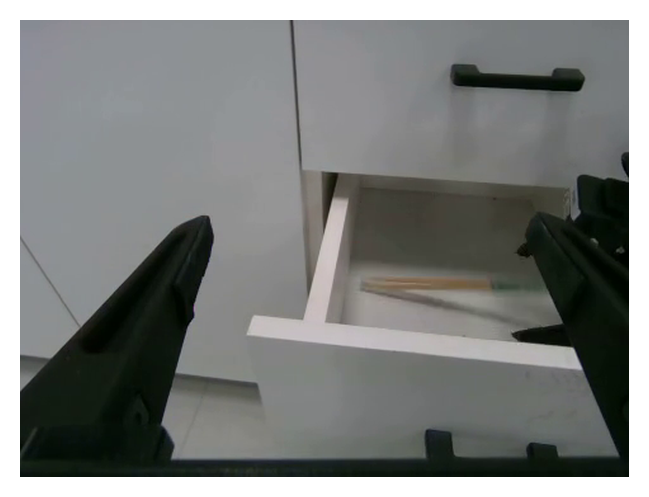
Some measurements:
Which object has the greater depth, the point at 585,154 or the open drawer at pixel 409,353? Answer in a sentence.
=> Between the point at 585,154 and the open drawer at pixel 409,353, the one lying at greater depth is the point at 585,154.
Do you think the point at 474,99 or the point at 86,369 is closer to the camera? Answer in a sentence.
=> Looking at the point at 474,99 and the point at 86,369, what sits nearer the lens is the point at 86,369.
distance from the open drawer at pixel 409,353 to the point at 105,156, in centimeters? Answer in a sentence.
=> A straight line from the open drawer at pixel 409,353 to the point at 105,156 would be 37.5 cm long.
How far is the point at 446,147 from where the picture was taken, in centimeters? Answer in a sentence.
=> From the viewpoint of this photo, the point at 446,147 is 38.5 cm away.
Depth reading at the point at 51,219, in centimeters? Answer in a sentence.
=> The camera sees the point at 51,219 at a depth of 51.9 cm.
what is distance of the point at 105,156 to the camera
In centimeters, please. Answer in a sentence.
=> The point at 105,156 lies at roughly 44.8 cm from the camera.
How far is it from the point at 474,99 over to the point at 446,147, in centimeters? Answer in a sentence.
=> Taking depth into account, the point at 474,99 and the point at 446,147 are 4.9 cm apart.
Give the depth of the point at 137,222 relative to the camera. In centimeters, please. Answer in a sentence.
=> The scene depth at the point at 137,222 is 49.8 cm.
